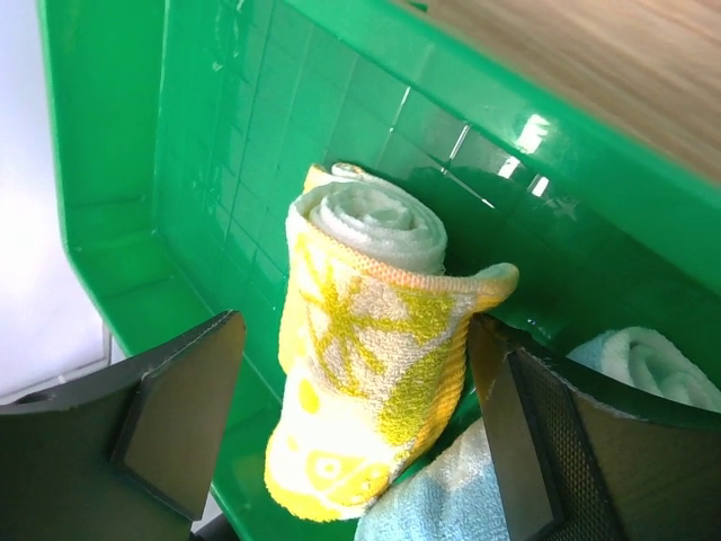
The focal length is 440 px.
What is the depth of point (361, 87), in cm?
15.9
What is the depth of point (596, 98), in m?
0.11
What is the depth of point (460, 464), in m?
0.13
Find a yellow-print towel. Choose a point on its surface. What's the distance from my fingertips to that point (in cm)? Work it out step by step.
Where the fingertips would meet: at (353, 323), depth ≈ 14.9 cm
Yellow-print towel: at (374, 326), depth ≈ 11.7 cm
Ahead = object depth − fingertip depth = 11.7 − 14.9 = -3.2 cm
Right of the fingertips ≈ 0.6 cm
Down from the fingertips ≈ -0.3 cm
Straight-line distance = √(ahead² + right² + down²) = √((-3.2)² + 0.6² + (-0.3)²) = 3.3 cm
